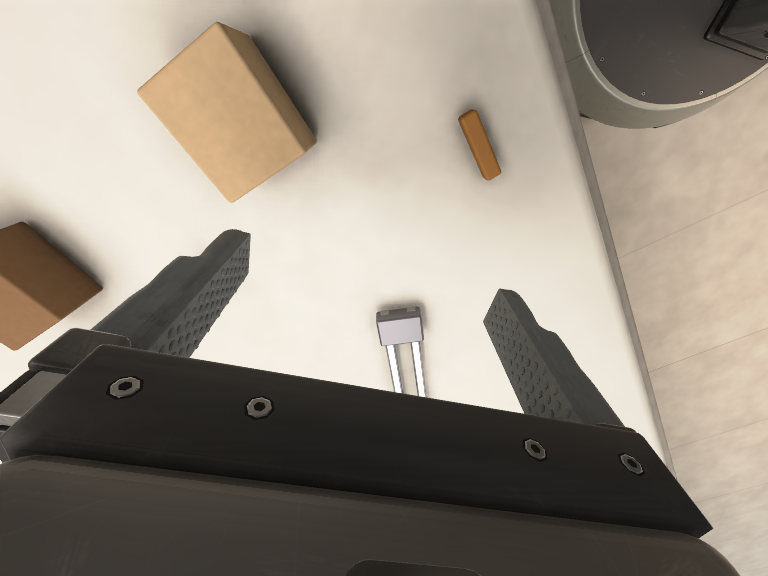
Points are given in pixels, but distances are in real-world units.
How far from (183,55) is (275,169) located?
0.185ft

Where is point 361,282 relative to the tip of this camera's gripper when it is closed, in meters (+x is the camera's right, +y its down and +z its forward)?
(-0.013, -0.001, 0.095)

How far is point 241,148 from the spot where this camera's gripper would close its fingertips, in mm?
92

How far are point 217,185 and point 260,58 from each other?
0.067 m

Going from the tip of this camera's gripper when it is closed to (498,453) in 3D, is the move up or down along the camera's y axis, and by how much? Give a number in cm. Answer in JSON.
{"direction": "down", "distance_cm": 3.3}

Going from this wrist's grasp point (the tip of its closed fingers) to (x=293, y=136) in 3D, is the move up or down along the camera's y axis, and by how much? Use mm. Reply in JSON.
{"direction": "up", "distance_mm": 69}

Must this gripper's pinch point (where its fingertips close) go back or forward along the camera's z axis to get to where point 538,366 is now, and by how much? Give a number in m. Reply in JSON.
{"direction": "back", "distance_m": 0.037}

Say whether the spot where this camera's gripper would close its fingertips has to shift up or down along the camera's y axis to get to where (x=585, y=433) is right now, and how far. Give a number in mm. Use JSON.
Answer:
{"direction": "down", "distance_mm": 33}

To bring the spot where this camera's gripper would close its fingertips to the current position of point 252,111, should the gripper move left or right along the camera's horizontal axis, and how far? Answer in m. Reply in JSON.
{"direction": "left", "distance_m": 0.057}

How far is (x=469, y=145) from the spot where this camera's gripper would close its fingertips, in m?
0.106

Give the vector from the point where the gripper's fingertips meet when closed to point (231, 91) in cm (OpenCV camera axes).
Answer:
(-6.4, -8.4, -0.2)

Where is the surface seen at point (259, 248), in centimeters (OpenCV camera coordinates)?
(-8.5, -2.7, 23.2)

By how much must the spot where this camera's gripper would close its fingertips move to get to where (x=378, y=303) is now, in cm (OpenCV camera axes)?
(-0.1, 1.5, 10.4)

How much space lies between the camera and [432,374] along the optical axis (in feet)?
0.969

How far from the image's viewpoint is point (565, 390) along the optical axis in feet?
0.336

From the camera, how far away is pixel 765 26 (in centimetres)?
52.9

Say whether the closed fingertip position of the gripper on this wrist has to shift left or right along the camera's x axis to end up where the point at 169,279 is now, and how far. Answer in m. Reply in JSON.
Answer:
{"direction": "left", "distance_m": 0.060}

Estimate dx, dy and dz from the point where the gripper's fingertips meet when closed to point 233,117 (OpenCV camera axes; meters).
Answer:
(-0.066, -0.075, 0.004)

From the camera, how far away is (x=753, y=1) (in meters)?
0.546

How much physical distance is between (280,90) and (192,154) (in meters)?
0.056
